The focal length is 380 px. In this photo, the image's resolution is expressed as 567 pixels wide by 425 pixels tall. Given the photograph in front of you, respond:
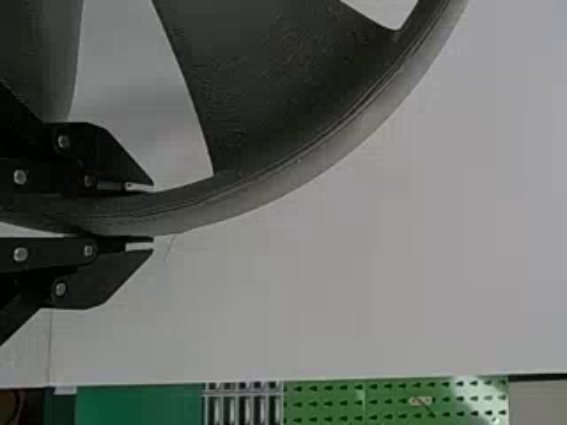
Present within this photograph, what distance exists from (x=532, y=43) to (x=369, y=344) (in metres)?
0.377

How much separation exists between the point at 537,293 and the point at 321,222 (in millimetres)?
245

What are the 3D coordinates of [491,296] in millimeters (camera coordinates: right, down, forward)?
(220, 89, 389)

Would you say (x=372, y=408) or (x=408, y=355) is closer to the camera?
(x=408, y=355)

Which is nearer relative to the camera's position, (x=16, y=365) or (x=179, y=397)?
(x=16, y=365)

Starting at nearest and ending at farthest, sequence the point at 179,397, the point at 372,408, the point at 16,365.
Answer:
the point at 16,365
the point at 179,397
the point at 372,408

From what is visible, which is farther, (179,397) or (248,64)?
(179,397)

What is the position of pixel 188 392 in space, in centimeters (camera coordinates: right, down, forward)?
(-21.3, 40.6, 86.9)

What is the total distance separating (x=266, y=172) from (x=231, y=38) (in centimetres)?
5.8

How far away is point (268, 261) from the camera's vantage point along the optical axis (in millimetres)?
389

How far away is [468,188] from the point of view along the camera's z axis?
0.397 metres

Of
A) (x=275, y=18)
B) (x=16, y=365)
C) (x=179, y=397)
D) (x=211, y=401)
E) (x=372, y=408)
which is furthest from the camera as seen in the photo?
(x=372, y=408)

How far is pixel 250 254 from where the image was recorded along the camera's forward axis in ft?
1.276

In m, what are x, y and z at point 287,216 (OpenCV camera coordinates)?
(0.005, 0.005, 0.392)

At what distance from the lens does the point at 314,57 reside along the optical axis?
14.2 cm

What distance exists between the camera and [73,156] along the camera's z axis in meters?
0.121

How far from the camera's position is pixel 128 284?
15.17 inches

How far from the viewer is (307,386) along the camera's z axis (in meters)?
1.180

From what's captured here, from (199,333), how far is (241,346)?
0.143ft

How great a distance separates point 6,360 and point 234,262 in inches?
9.25

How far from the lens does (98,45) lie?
40.2 centimetres

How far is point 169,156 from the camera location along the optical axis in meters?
0.395

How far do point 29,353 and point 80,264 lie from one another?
0.338m
